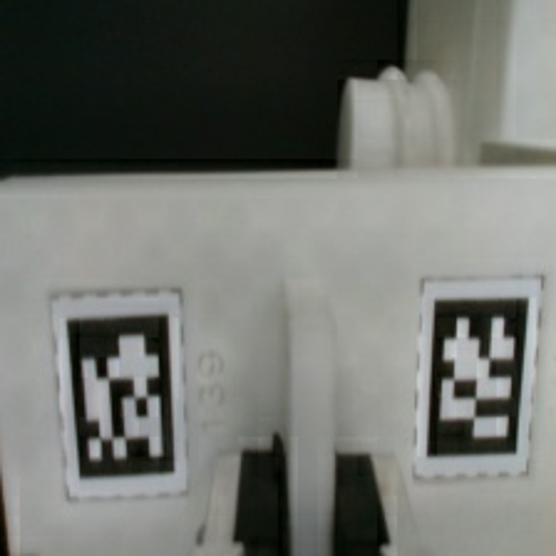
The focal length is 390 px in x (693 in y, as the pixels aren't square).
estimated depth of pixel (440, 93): 0.099 m
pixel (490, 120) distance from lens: 0.084 m
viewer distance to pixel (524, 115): 0.082 m
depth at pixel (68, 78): 0.130 m
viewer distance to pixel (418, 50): 0.121 m
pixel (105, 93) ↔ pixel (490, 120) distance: 0.114 m
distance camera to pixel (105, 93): 0.131 m
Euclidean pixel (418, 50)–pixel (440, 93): 0.026 m
